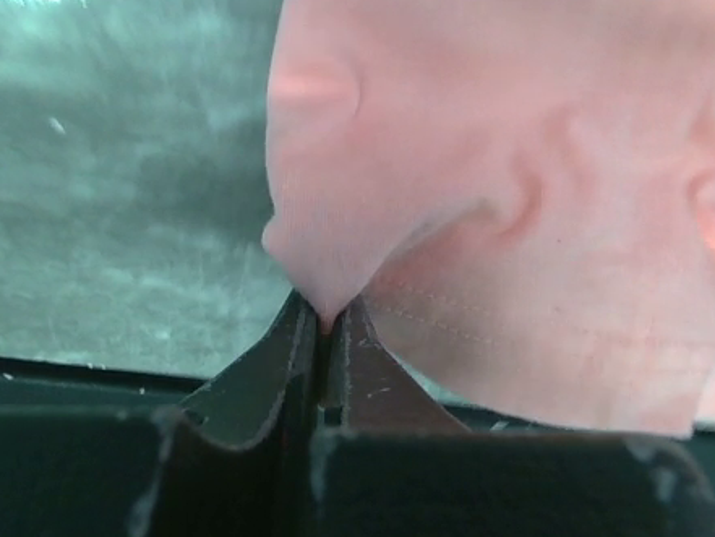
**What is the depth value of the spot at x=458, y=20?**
6.2 in

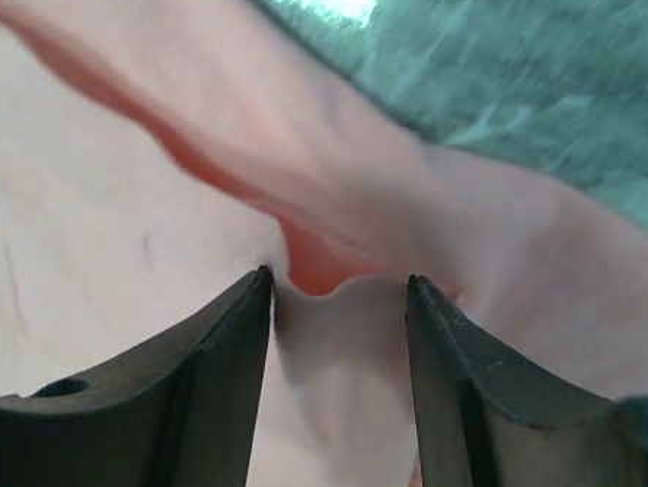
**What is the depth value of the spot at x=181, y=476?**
3.2 in

